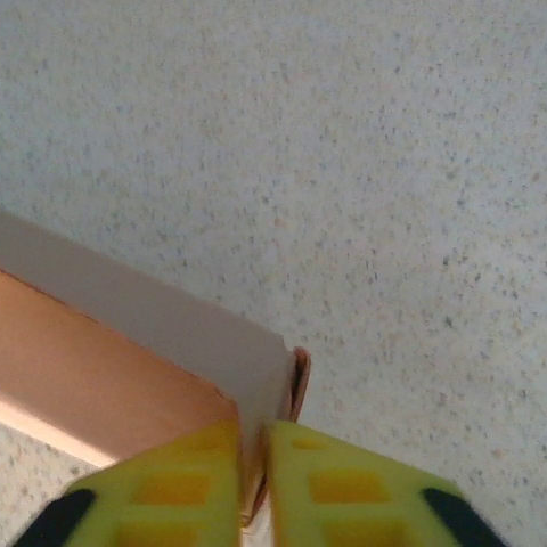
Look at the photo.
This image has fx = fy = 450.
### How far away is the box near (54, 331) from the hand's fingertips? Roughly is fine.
About 5 cm

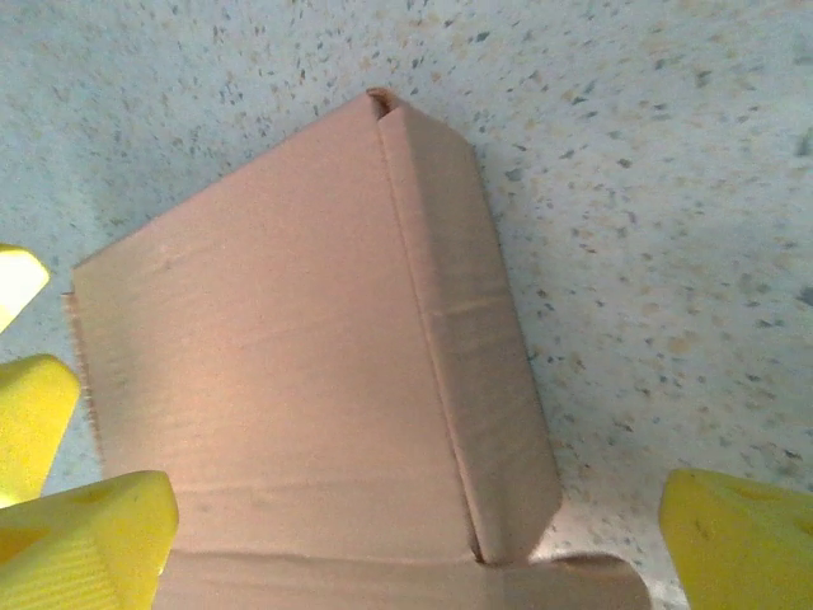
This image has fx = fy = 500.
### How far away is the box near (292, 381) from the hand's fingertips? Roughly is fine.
About 5 cm

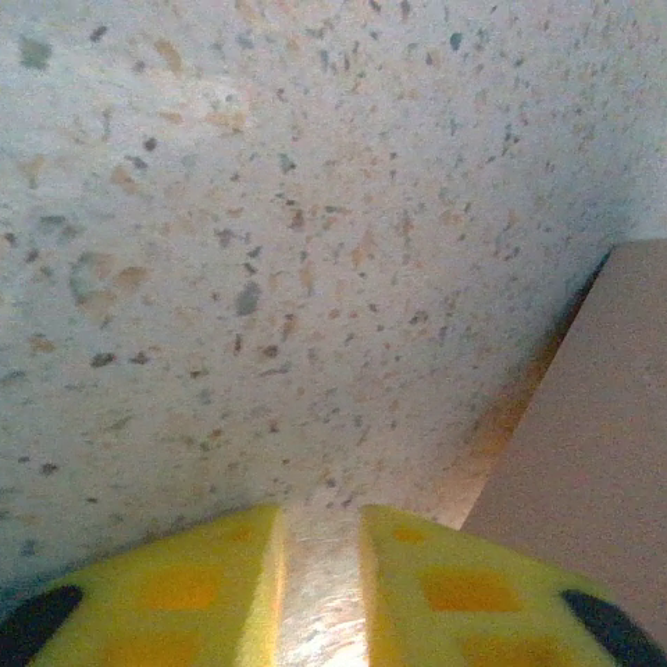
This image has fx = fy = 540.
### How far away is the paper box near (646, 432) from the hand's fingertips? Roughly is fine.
About 7 cm

